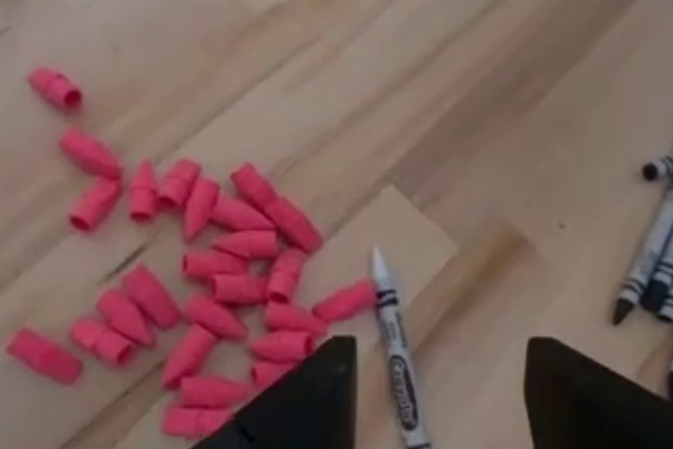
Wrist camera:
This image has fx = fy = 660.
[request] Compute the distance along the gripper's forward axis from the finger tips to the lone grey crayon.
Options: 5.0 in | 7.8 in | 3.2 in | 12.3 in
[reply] 5.0 in
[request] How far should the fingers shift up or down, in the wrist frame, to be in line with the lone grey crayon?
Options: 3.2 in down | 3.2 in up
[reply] 3.2 in down
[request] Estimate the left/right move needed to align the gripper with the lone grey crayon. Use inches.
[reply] 0.2 in to the left
